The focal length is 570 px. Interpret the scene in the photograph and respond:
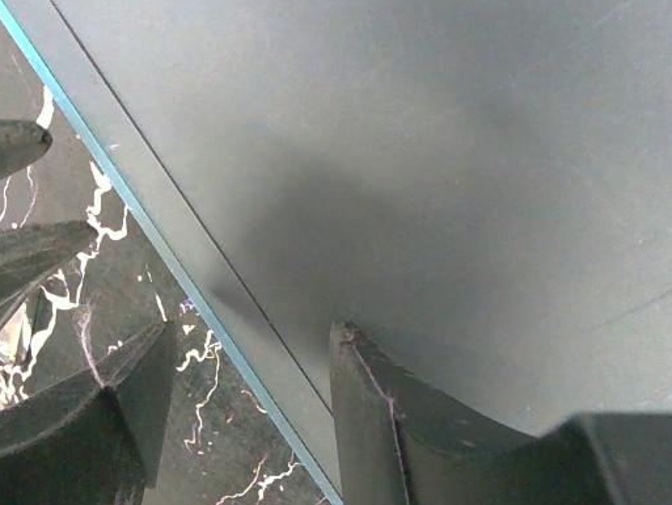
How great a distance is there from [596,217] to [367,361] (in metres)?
0.057

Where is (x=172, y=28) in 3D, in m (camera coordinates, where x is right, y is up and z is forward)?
(-0.043, 0.058, 0.144)

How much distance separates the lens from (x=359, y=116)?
0.439 feet

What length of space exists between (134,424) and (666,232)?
10.9cm

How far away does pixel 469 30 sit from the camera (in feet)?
0.395

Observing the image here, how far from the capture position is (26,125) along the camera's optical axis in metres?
0.169

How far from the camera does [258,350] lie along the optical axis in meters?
0.166

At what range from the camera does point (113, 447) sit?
8.7 cm

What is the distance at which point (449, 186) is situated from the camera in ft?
0.432

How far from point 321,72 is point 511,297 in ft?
0.223

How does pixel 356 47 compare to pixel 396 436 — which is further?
pixel 356 47

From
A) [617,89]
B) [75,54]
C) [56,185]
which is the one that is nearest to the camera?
[617,89]

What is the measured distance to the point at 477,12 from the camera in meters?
0.119

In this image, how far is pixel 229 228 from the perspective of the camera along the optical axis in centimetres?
15.7

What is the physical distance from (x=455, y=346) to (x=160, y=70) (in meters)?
0.105

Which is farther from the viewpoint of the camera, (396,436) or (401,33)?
(401,33)

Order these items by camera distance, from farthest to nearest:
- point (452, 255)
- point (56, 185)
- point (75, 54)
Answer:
point (56, 185), point (75, 54), point (452, 255)

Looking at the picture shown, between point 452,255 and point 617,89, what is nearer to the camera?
point 617,89

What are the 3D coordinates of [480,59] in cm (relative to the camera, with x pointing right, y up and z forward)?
(2.9, 4.0, 12.2)

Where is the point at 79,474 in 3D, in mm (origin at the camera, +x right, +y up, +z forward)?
(-34, -29, 71)

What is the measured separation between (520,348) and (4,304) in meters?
0.149

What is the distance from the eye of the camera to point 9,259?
14.7 centimetres
